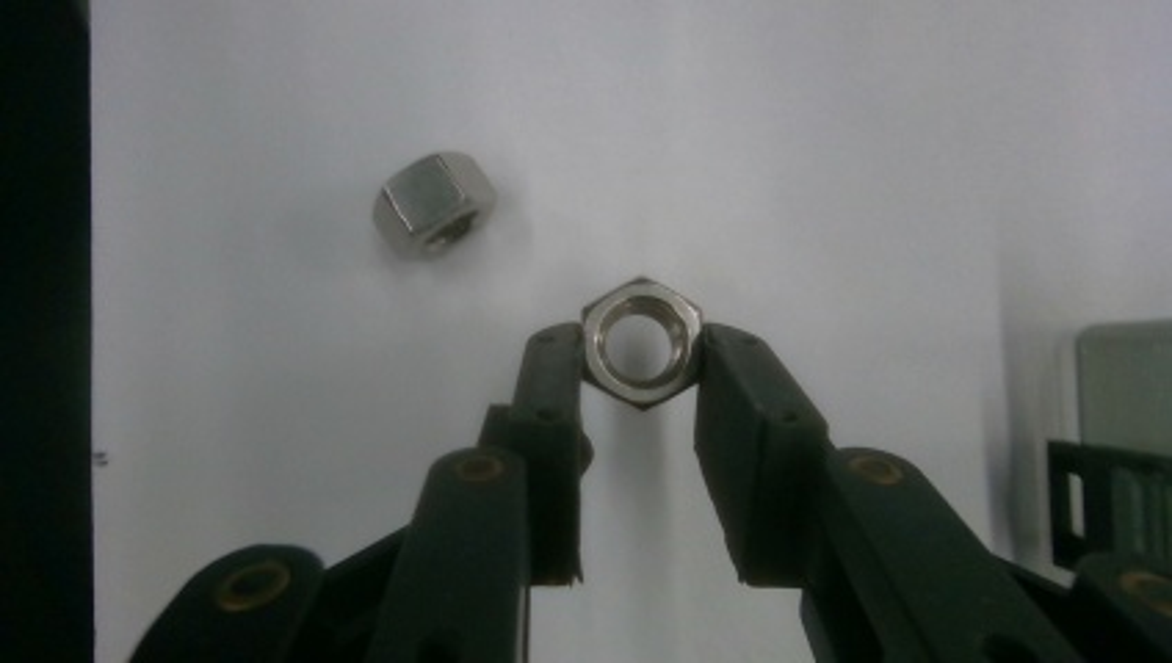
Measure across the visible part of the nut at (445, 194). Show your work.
True size ≈ 2.2 cm
Edges: (386, 234), (480, 172)
Size in the image = √((480 − 386)² + (234 − 172)²) = 113 px
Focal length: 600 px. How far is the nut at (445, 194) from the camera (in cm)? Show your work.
Distance from the camera = focal length × true size / size in the image = 600 × 2.2 / 113 = 11.7 cm
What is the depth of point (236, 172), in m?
0.13
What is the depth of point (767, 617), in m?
0.13
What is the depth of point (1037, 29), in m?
0.14
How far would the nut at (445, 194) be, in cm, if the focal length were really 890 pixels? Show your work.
Distance from the camera = focal length × true size / size in the image = 890 × 2.2 / 113 = 17.3 cm
